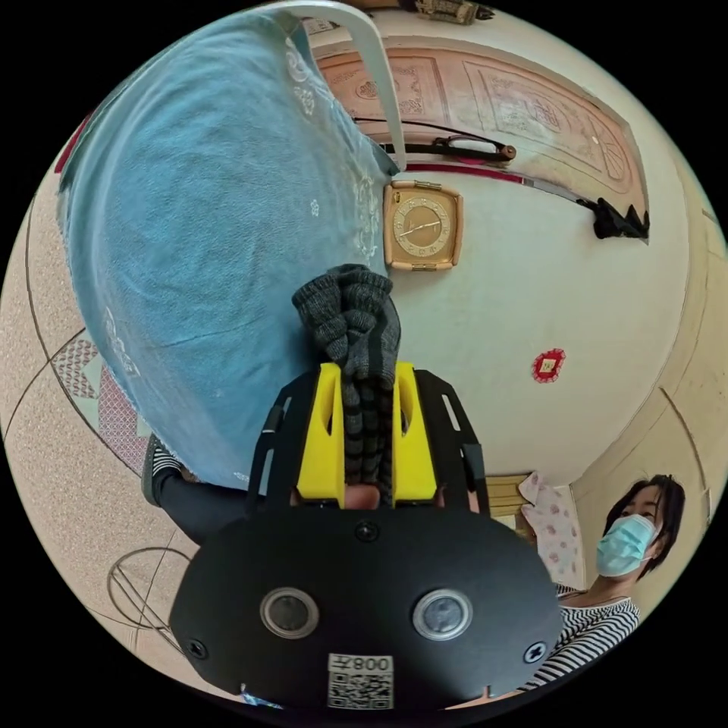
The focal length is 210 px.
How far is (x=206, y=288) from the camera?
118 millimetres

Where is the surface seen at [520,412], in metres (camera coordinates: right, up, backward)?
(1.231, -0.329, -1.425)

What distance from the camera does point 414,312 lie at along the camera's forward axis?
1185mm

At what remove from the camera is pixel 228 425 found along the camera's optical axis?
173 mm

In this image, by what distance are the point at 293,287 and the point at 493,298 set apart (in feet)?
3.926

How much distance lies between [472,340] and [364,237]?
0.959 metres

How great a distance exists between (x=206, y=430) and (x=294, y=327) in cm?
14.4

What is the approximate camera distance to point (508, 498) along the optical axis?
5.325ft

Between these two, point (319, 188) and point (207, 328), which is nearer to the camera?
point (207, 328)

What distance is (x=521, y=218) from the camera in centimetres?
77.3

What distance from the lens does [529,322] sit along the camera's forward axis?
1.066m

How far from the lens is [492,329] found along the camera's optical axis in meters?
1.145

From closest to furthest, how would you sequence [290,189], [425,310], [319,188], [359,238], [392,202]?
[290,189]
[319,188]
[359,238]
[392,202]
[425,310]

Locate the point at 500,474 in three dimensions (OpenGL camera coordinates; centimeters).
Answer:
(143.9, -111.2, -187.0)

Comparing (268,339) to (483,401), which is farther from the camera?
(483,401)

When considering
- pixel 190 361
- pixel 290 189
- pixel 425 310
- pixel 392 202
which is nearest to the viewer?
pixel 190 361

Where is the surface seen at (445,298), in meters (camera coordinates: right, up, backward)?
(0.443, 0.406, -1.110)

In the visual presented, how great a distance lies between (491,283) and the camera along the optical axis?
101.0 centimetres

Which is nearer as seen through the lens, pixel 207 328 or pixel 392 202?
pixel 207 328

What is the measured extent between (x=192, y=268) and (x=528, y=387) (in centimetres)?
178.6

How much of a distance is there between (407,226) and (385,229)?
0.129 m

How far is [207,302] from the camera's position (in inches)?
4.83

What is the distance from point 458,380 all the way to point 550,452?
4.933 feet
